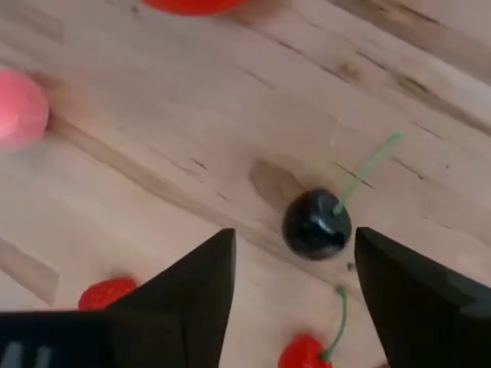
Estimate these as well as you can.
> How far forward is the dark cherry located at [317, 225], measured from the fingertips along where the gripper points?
0.01 m
